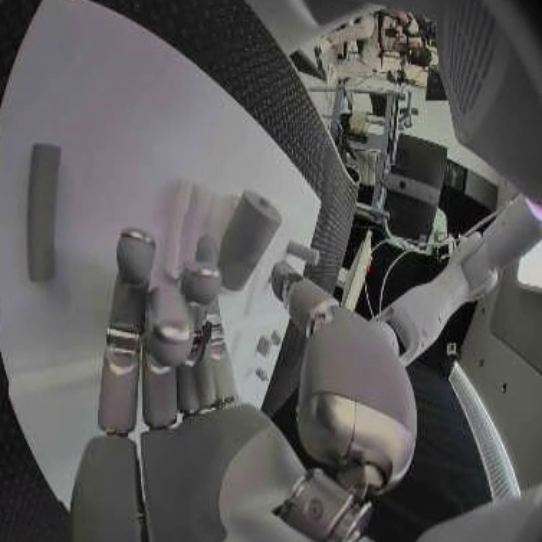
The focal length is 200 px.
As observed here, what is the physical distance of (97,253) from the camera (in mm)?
81

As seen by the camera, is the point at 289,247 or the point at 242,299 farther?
the point at 289,247

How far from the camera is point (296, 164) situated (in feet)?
0.815

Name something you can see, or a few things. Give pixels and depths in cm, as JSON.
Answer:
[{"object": "white board", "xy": [85, 138], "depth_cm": 6.1}]

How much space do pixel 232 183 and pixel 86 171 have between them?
111 millimetres

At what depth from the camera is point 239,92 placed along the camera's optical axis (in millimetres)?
139

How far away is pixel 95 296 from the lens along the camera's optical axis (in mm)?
84

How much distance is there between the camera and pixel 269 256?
231 millimetres

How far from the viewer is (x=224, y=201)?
0.511 ft

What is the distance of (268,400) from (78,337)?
0.432 m

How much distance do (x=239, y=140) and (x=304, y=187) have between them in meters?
0.142

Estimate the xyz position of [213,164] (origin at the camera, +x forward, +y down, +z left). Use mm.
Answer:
(137, -67, 42)

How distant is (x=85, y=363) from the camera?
0.080 metres

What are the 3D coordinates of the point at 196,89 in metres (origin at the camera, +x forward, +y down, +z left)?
(0.107, -0.103, 0.047)

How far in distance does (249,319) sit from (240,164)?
0.488 ft

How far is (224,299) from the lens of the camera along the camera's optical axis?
0.623 ft

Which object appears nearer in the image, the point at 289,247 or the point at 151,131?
the point at 151,131

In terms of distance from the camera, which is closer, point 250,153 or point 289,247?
point 250,153
